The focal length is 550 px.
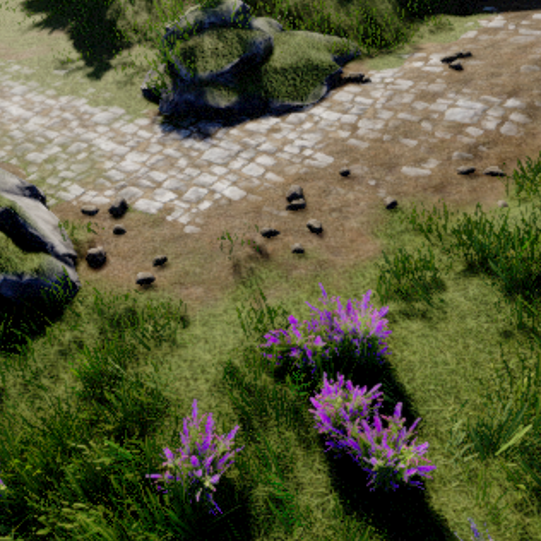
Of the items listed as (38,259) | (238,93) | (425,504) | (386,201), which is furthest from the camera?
(238,93)

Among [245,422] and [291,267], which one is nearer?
[245,422]

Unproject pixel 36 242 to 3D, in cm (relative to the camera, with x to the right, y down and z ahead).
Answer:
(-297, -37, 651)

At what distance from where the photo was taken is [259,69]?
1020 centimetres

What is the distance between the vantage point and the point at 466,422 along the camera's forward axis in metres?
4.90

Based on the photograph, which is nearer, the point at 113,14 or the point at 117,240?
the point at 117,240

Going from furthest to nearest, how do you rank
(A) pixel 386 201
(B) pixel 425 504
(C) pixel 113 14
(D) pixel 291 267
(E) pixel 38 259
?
(C) pixel 113 14
(A) pixel 386 201
(D) pixel 291 267
(E) pixel 38 259
(B) pixel 425 504

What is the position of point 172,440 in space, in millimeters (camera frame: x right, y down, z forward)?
(-881, 1464, 4733)

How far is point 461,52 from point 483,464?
869 cm

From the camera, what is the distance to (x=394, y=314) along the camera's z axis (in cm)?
609

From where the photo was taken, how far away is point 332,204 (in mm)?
7885

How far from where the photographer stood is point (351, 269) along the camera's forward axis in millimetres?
6884

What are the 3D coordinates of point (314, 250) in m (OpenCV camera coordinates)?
(0.49, -0.27, 7.15)

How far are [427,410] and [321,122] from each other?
597cm

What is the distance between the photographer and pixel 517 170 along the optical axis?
8394mm

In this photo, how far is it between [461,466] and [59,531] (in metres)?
3.10

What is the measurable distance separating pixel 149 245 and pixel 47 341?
1940mm

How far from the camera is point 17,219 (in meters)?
6.42

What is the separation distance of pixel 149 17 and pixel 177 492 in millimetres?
12089

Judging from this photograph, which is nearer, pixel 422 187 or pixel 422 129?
pixel 422 187

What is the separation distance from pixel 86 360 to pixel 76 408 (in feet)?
3.10

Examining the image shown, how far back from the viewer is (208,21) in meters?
10.5

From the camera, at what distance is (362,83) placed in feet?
34.7
